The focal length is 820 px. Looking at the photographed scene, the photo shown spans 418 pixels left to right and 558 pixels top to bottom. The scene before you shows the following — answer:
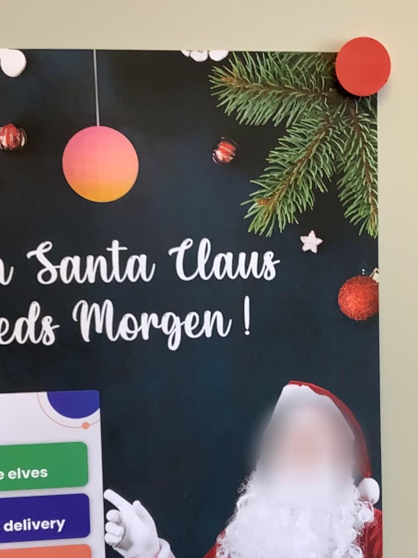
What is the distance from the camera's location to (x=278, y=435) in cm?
45

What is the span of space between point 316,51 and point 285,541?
27cm

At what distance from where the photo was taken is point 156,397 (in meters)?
0.44

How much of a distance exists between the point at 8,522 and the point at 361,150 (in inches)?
10.8

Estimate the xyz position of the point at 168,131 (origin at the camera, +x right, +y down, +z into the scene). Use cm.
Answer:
(-2, -8, 43)

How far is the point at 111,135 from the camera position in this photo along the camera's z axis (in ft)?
1.41

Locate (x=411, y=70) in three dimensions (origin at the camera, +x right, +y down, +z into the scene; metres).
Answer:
(0.11, -0.11, 0.44)

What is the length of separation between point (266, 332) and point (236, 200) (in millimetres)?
73

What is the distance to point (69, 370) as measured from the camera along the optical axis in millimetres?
434

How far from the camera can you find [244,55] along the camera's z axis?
44 cm

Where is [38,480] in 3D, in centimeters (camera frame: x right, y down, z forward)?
(-9, 11, 44)

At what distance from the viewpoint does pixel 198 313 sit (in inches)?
17.2

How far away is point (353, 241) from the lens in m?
0.45

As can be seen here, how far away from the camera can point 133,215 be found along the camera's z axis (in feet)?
1.42

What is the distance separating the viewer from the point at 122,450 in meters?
0.44
